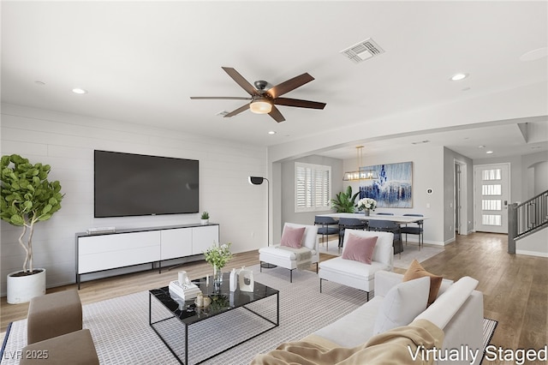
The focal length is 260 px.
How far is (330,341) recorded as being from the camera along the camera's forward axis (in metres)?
1.77

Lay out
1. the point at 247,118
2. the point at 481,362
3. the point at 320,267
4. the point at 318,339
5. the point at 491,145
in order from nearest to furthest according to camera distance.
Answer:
the point at 318,339 → the point at 481,362 → the point at 320,267 → the point at 247,118 → the point at 491,145

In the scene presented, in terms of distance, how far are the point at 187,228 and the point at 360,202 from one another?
15.0ft

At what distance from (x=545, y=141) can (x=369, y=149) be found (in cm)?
417

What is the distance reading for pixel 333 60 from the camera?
8.73 feet

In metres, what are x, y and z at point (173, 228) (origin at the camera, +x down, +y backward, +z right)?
(0.86, -4.98, -1.90)

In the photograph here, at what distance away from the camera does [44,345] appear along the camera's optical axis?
1.74m

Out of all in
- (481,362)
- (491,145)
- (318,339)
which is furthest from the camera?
(491,145)

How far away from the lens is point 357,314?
7.09ft

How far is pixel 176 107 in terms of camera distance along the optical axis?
4.05m

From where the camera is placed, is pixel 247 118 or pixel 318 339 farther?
pixel 247 118

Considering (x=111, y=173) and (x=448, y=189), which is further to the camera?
(x=448, y=189)

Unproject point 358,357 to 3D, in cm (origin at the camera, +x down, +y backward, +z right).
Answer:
(81, -123, 39)

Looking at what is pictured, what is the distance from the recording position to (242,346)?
2502mm

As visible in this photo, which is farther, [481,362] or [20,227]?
[20,227]

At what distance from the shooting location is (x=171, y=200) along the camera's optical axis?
535 cm

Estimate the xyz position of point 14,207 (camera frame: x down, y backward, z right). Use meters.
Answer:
(0.33, -3.45, -3.39)

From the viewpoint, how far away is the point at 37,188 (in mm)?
3625

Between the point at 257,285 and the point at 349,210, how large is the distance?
21.6 feet

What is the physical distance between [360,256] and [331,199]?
19.2ft

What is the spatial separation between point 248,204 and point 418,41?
203 inches

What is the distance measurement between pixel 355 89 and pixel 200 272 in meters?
3.94

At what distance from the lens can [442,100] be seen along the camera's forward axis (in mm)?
3732
